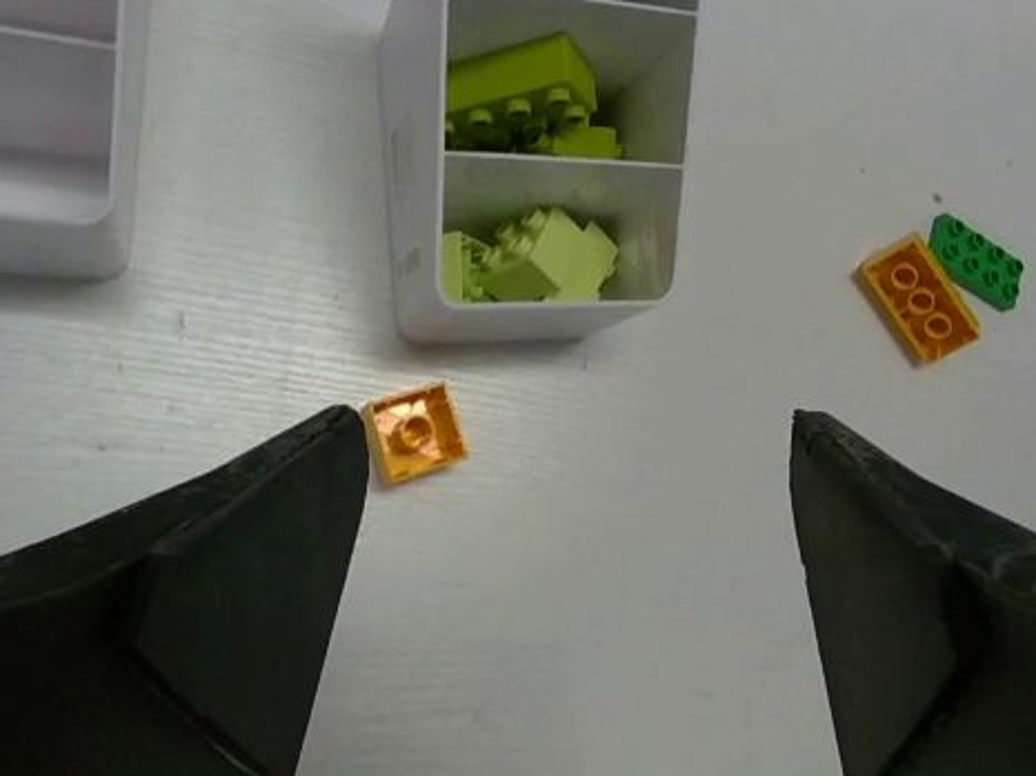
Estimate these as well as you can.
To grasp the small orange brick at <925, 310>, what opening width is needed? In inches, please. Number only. 1.4
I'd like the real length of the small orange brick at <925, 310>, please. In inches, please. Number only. 2.5
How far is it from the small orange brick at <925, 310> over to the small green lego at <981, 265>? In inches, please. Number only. 2.6
